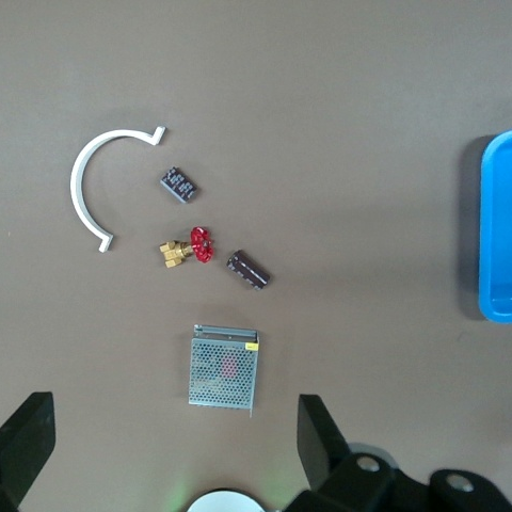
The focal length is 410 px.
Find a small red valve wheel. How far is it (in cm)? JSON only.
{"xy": [202, 244], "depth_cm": 57.6}
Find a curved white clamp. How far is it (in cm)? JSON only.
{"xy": [81, 162], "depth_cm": 58.7}
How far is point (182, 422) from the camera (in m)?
0.686
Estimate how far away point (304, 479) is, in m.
0.690
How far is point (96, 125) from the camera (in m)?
0.592
